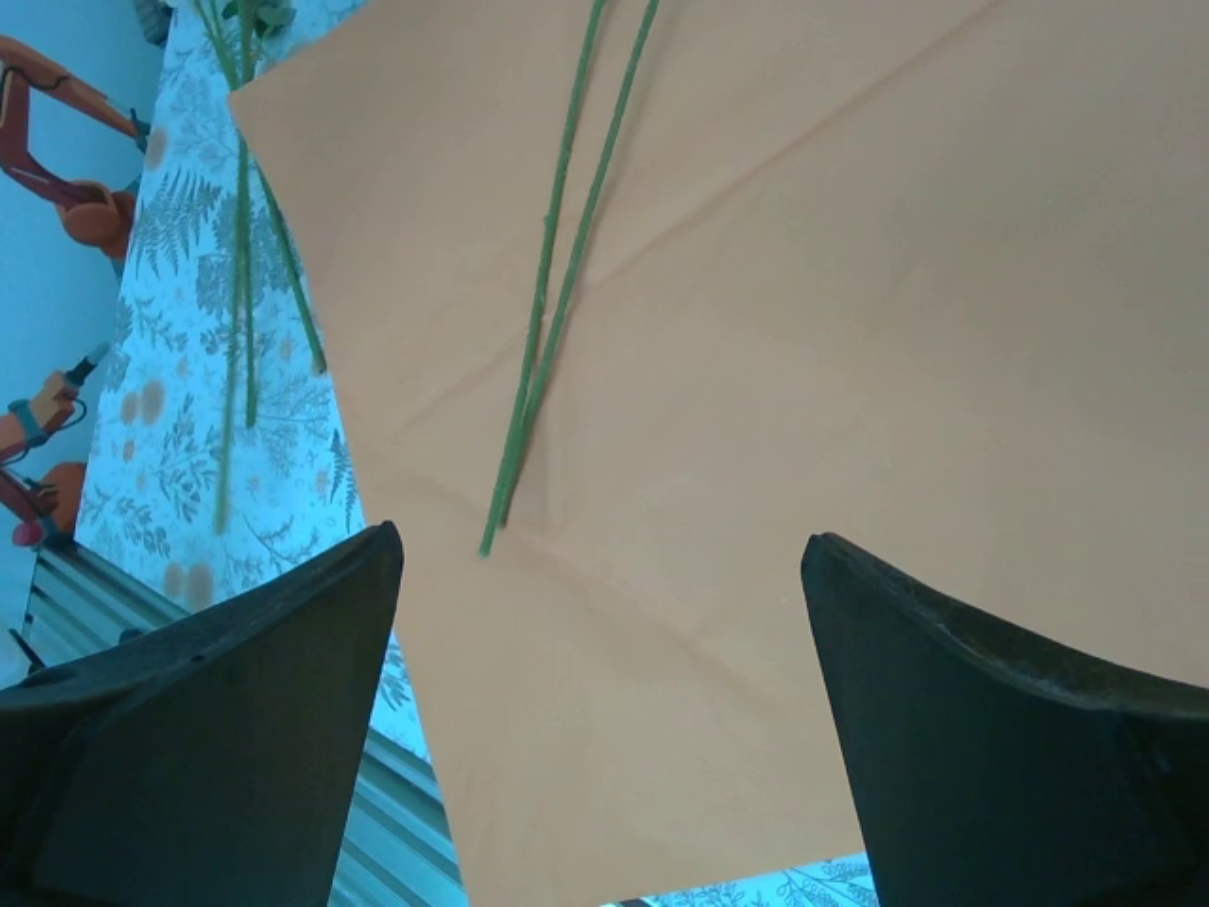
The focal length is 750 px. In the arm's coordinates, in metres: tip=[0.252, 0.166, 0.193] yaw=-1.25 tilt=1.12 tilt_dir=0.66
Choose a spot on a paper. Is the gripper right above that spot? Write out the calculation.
Paper: pixel (892, 310)
Spot straight below the gripper: (859, 555)
Error right in the image ≈ 0.019 m
Error up in the image ≈ 0.097 m
Image right, in the arm's axes = (cos(yaw), sin(yaw)) = (cos(-1.25), sin(-1.25)) = (0.315, -0.949)
Image up, in the arm's axes = (-sin(yaw), cos(yaw)) = (0.949, 0.315)
Move = error right × image right + error up × image up = 0.019 × (0.315, -0.949) + 0.097 × (0.949, 0.315) = (0.098, 0.013) m
Goal = tip + move = (0.252, 0.166) + (0.098, 0.013) = (0.350, 0.179) m
Length of the move = √(0.098² + 0.013²) = 0.099 m
Lined up (within 0.02 m)? 0.099 ≥ 0.02, so no
